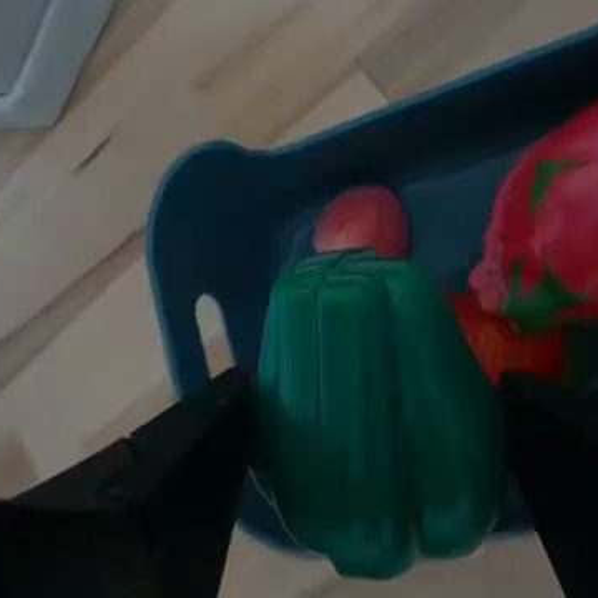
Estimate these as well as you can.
- Straight-line check: does the green toy pepper at pixel (371,357) lie within 7 cm of the fingertips? Answer in JSON.
- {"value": true}
- Is the gripper located right or left of the teal container at pixel (181,216) in the camera view? Answer in JSON.
- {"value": "right"}
- So to get the green toy pepper at pixel (371,357) to the teal container at pixel (181,216), are we moving it closer to the camera or farther from the camera? Answer in JSON.
- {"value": "farther"}
- As seen in this image, should the gripper go down or up to get clear of the teal container at pixel (181,216)? Answer in JSON.
- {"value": "down"}
